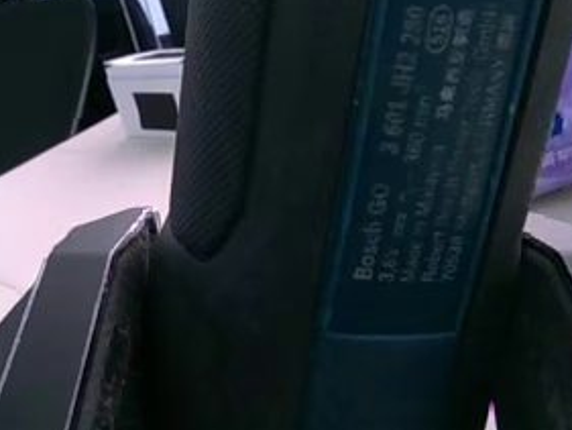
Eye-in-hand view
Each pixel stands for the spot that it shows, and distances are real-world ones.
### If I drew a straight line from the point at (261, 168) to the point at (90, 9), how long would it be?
approximately 105.2 cm

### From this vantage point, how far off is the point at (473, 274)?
approximately 7.0 cm

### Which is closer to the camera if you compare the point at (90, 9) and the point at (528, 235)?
the point at (528, 235)

